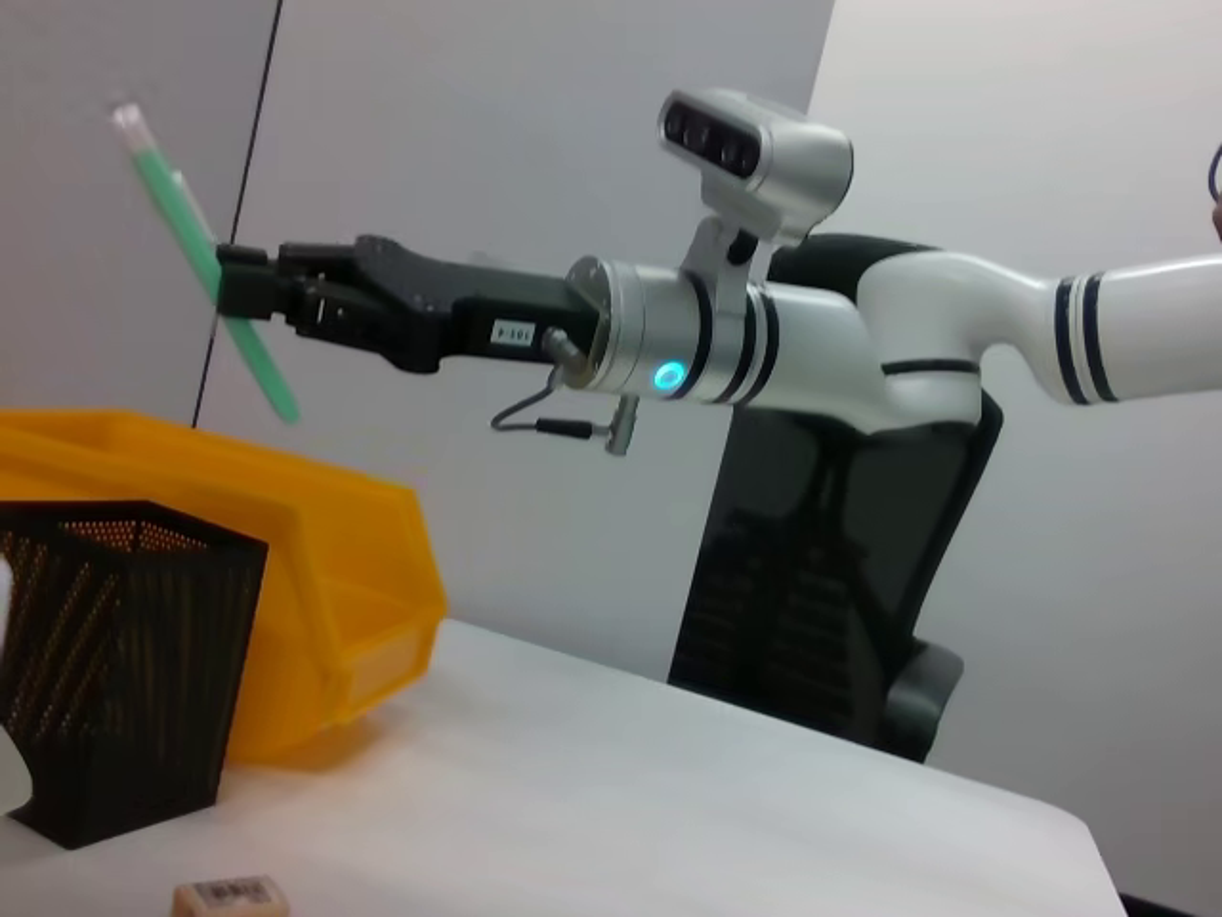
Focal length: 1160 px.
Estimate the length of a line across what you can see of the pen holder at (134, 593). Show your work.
Real span ~ 13.2 cm
Edge pixels: (133, 503), (133, 828)
Apparent span = 828 - 503 = 325 px
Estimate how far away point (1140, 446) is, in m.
2.38
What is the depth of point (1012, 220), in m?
2.25
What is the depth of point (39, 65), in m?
0.64
